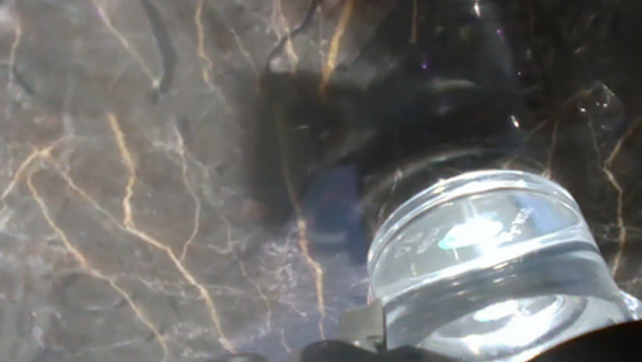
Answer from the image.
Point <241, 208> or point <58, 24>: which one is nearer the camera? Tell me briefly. Point <58, 24>, it seems.
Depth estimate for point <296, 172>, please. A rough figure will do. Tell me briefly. Looks like 20cm.
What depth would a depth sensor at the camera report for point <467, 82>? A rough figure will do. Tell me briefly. About 18cm from the camera.
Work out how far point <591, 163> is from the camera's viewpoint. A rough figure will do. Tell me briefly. Approximately 21cm.
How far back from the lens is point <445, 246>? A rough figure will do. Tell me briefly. I'd say 20cm.
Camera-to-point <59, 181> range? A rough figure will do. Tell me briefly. Approximately 19cm.
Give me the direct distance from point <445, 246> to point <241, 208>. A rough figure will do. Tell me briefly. It comes to 6cm.
